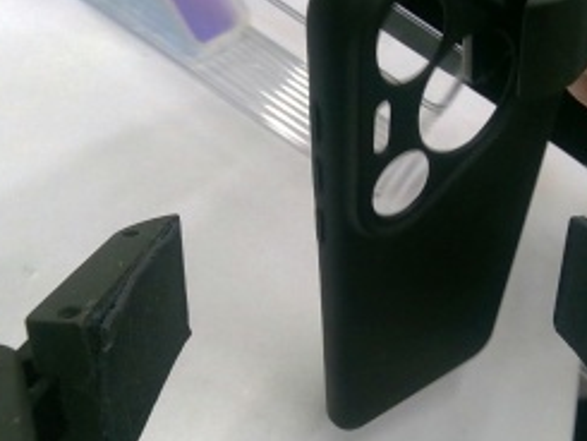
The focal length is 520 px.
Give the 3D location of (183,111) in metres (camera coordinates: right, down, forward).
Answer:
(-0.064, -0.063, 0.309)

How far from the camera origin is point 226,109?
325 millimetres

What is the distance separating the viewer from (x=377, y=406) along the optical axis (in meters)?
0.21

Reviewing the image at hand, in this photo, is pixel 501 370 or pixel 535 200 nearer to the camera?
pixel 501 370

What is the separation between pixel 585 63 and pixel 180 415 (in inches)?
6.77

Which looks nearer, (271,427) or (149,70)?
(271,427)

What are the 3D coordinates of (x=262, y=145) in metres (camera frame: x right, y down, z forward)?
(-0.018, -0.045, 0.316)

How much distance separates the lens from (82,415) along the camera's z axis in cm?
6.6

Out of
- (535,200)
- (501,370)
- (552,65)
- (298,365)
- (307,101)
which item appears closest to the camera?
(552,65)

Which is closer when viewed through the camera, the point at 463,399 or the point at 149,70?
the point at 463,399

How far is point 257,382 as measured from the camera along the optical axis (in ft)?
0.70

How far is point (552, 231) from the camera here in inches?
14.88

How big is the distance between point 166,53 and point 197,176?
0.10 meters

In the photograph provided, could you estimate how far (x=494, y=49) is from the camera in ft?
0.43

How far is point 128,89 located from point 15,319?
155 millimetres

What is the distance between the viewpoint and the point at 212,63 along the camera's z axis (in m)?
0.35

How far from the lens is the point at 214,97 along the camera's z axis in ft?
1.08

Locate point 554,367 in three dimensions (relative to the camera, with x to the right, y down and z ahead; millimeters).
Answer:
(149, 84, 286)

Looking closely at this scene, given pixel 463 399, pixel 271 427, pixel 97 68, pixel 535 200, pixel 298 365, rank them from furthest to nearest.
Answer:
1. pixel 535 200
2. pixel 97 68
3. pixel 463 399
4. pixel 298 365
5. pixel 271 427

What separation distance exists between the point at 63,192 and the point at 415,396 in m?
0.19

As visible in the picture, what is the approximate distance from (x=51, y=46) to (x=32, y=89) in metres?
0.04

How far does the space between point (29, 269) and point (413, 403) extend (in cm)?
17.5

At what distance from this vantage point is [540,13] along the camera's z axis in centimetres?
10.1
